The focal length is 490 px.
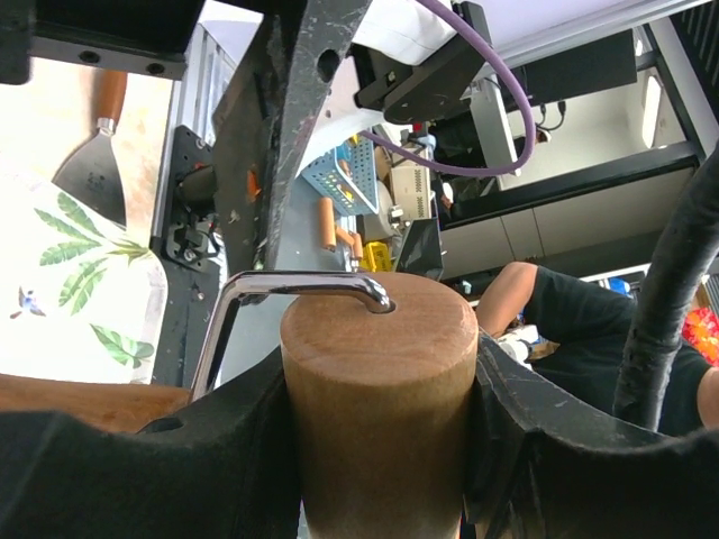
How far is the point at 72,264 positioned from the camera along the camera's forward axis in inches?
18.71

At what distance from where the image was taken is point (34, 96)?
484 mm

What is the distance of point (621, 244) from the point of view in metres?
4.05

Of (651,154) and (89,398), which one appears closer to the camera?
(89,398)

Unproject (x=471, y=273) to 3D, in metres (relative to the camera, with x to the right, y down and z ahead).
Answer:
(1.008, 0.037, 4.316)

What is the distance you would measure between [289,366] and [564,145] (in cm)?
457.3

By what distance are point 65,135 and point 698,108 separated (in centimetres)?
456.2

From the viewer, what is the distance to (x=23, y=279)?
0.43 m

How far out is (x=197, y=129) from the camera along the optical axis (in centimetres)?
71.0

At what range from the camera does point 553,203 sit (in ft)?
13.30

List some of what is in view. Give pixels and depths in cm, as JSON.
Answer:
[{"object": "small roller", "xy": [378, 393], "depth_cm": 8.4}]

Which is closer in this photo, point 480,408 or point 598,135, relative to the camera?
point 480,408

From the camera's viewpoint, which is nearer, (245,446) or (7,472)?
(7,472)

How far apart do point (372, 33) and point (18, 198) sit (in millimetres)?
347

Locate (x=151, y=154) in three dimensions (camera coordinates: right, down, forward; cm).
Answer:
(-25.7, -14.2, 61.4)

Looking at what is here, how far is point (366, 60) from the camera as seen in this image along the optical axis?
39.1 cm

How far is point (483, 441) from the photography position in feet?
0.33

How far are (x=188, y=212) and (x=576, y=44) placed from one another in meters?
0.76
